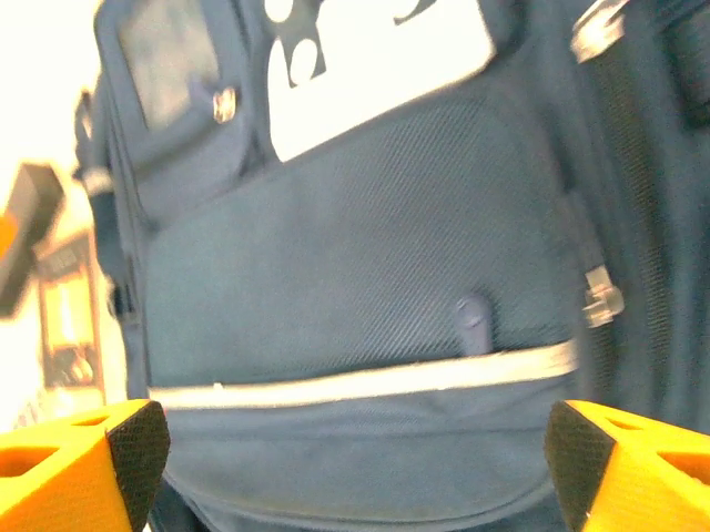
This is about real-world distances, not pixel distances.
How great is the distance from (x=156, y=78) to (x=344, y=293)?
205 mm

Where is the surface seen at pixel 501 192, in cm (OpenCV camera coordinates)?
(5.4, -2.6, 15.7)

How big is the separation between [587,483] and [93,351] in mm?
436

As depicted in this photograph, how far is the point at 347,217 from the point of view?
7.35 inches

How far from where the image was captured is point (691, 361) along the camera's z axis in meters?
0.137

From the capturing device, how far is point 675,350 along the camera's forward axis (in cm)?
13.8

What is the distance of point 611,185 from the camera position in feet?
0.472

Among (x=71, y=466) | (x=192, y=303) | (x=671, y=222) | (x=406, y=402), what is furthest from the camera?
(x=192, y=303)

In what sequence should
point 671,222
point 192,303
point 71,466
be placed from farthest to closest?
point 192,303 → point 671,222 → point 71,466

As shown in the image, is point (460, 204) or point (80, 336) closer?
point (460, 204)

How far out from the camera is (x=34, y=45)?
51.5cm

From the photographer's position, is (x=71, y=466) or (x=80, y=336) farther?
(x=80, y=336)

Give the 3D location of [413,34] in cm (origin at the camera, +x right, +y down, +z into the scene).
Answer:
(2.5, -9.4, 17.8)

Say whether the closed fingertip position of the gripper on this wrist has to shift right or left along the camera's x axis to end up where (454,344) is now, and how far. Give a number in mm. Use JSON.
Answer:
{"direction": "right", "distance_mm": 37}

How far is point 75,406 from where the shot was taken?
0.422 metres

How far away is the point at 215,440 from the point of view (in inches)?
8.93

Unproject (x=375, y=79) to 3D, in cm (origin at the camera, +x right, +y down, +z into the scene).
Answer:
(1.0, -7.9, 18.7)

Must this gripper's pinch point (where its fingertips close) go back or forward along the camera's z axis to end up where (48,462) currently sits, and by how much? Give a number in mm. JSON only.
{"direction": "back", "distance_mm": 28}

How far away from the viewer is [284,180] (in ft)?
0.687

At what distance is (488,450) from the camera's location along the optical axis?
6.05 inches

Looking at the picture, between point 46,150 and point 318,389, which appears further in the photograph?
point 46,150

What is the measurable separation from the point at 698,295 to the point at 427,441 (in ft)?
0.338

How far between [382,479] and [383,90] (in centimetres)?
16.2

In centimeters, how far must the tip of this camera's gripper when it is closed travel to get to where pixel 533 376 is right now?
7.9

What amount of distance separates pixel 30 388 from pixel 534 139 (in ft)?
1.869

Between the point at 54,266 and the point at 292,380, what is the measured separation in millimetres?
394

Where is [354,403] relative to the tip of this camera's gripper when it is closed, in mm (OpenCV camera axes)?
(0, 25, 88)
